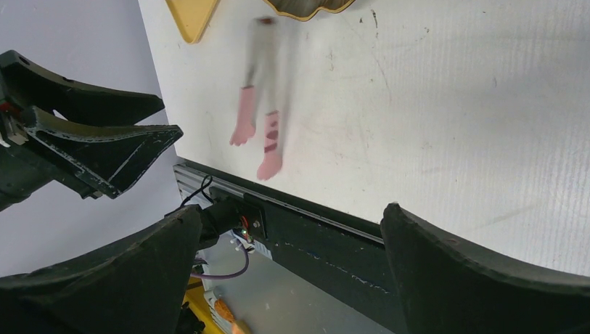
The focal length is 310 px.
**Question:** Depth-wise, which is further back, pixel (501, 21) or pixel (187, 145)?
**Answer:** pixel (187, 145)

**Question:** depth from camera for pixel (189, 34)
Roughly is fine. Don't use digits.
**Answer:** fifty-eight centimetres

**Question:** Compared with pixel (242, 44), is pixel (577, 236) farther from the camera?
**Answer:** no

